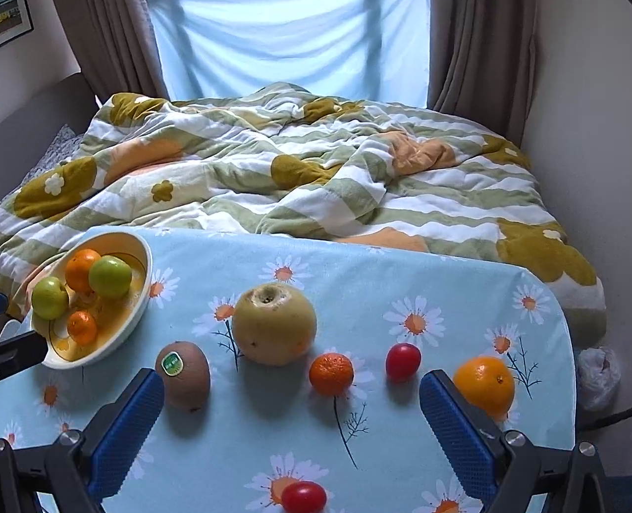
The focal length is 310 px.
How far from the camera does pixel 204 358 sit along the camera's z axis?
242mm

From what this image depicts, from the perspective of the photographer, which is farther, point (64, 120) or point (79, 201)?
point (64, 120)

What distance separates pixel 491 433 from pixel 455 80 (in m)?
1.35

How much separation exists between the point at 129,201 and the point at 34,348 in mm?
729

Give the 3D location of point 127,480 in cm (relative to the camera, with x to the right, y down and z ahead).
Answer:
(-16.4, 19.5, 17.5)

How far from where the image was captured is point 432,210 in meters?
0.67

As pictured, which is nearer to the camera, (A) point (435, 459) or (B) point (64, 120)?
(A) point (435, 459)

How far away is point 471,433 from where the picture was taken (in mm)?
71

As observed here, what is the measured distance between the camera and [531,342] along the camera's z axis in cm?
25.6

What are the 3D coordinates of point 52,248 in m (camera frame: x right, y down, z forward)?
(-0.746, -0.046, 0.629)

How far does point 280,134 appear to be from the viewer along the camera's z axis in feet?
3.17

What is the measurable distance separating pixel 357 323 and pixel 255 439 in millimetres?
142

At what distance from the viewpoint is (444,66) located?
1021 mm

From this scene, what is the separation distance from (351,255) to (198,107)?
1.08m

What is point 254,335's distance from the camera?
0.734 feet

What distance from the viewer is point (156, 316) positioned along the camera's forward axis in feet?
0.96

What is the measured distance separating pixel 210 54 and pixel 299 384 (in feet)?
5.17

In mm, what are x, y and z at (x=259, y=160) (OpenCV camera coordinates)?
(-139, -246, 741)

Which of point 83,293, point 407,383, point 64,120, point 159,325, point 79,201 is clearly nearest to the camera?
point 407,383

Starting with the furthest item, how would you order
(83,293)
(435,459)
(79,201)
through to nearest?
(79,201) → (83,293) → (435,459)

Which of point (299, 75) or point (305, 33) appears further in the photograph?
point (299, 75)

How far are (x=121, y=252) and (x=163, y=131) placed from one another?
0.62 metres

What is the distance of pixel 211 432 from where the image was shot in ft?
0.70
